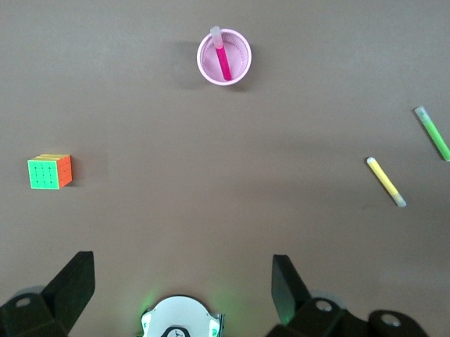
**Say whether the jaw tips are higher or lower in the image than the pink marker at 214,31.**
Lower.

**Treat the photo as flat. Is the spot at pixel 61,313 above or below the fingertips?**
Below.

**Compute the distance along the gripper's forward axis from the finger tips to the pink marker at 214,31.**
337 millimetres.

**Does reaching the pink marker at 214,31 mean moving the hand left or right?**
Right.

